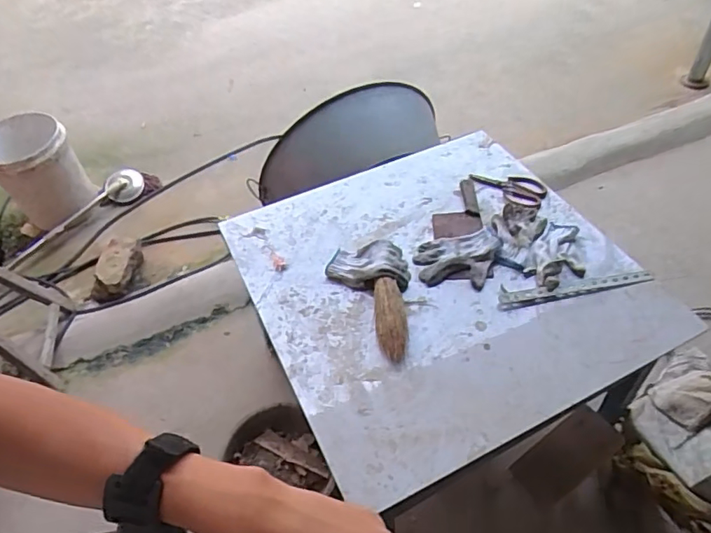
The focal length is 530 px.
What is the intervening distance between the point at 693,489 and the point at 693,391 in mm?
293

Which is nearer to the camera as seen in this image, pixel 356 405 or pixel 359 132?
pixel 356 405

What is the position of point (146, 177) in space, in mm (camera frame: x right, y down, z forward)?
(-918, -391, 2344)

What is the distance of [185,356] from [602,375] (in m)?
1.379

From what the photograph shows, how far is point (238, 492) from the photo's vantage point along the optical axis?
0.331 metres

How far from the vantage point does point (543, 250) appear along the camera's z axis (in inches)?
48.60

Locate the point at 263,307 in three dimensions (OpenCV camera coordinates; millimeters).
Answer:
(-203, 89, 1170)

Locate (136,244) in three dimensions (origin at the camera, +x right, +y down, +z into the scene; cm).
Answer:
(-82.1, -8.4, 200.5)

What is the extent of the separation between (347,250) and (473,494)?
30.22 inches

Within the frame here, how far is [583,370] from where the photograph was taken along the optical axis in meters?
1.008

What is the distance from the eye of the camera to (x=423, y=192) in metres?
1.401

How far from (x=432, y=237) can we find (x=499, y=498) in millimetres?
734

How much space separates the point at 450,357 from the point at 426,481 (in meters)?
0.261

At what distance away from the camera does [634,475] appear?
1.299 meters

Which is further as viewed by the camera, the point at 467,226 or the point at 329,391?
the point at 467,226

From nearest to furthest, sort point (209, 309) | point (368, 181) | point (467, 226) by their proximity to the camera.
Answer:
point (467, 226), point (368, 181), point (209, 309)

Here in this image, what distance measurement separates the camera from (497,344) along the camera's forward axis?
108.3cm

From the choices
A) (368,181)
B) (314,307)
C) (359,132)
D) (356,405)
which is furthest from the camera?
(359,132)

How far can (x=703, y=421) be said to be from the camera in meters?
1.397

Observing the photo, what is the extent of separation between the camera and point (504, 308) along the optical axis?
1143 millimetres

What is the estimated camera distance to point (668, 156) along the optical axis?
2351 mm

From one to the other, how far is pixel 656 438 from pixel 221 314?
1.391 m

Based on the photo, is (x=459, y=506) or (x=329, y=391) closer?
(x=329, y=391)
